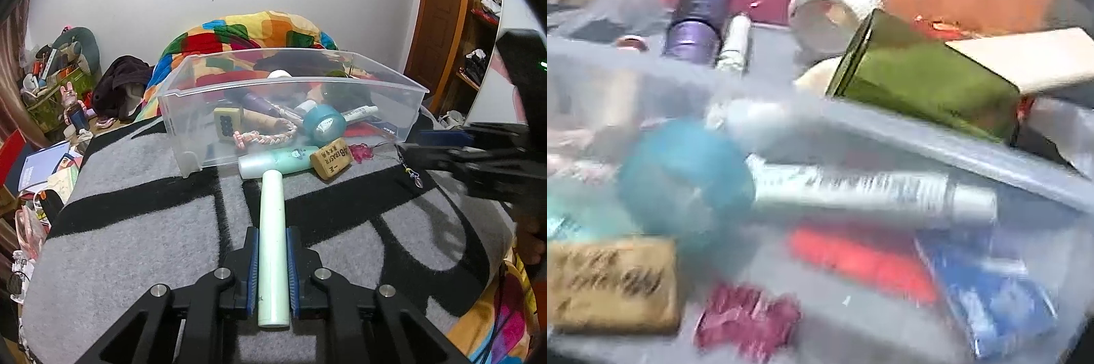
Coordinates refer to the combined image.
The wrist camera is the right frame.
How long is the pink keychain at pixel (748, 317), measured along its longest visible side?
2.6 cm
Please check if the pink keychain at pixel (748, 317)'s width goes beyond 0.83 cm. True or false?
true
The pink keychain at pixel (748, 317) is how far from the camera?
17.2 cm
